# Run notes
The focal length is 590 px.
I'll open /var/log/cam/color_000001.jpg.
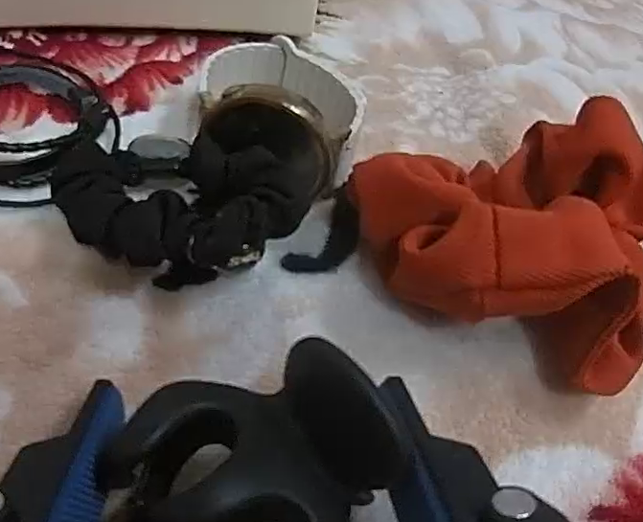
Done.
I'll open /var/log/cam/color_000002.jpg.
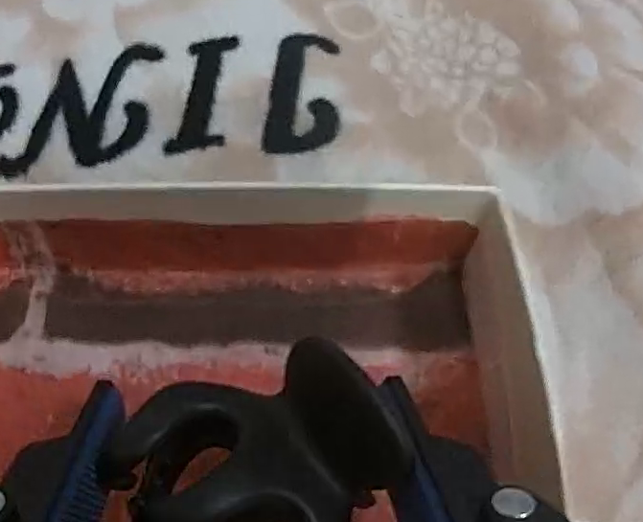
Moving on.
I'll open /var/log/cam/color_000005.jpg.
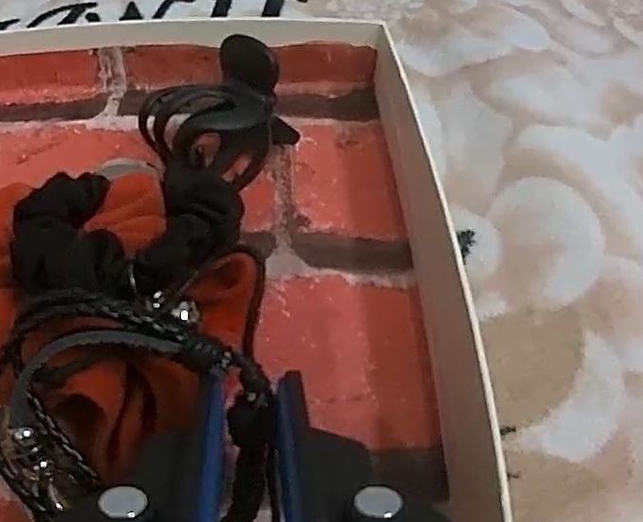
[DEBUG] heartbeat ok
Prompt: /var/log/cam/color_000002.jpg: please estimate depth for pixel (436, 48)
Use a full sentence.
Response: Pixel (436, 48) has a depth from the camera of 8.1 inches.

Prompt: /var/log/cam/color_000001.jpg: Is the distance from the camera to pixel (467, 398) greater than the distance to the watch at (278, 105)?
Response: no

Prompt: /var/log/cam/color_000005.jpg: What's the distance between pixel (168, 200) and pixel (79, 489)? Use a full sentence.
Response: Going straight from pixel (168, 200) to pixel (79, 489) covers 3.1 inches.

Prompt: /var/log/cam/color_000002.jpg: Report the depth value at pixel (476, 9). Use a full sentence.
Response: Measured from the camera, pixel (476, 9) is 8.6 inches away.

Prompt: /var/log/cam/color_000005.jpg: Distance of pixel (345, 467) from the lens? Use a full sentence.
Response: Looking through the camera, pixel (345, 467) is about 3.5 inches away.

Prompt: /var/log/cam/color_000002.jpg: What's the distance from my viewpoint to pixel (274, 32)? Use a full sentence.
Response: The distance from the camera to pixel (274, 32) is 8.2 inches.

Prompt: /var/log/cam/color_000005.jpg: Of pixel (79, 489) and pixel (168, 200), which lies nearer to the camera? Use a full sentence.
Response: Of pixel (168, 200) and pixel (79, 489), the one nearer the lens is pixel (79, 489).

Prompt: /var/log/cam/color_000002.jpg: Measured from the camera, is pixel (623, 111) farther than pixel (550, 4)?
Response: no

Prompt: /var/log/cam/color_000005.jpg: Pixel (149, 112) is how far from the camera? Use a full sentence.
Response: The distance from the camera to pixel (149, 112) is 7.9 inches.

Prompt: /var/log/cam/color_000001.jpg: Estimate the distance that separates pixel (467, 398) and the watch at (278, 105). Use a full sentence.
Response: Measured in 3D, the distance from pixel (467, 398) to the watch at (278, 105) is 3.9 inches.

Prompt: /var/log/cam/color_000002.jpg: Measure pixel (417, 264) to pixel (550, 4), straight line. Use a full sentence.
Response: Pixel (417, 264) and pixel (550, 4) are 5.8 inches apart.

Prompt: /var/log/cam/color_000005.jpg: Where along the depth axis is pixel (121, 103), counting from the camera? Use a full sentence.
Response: The camera is separated from pixel (121, 103) by 9.5 inches.

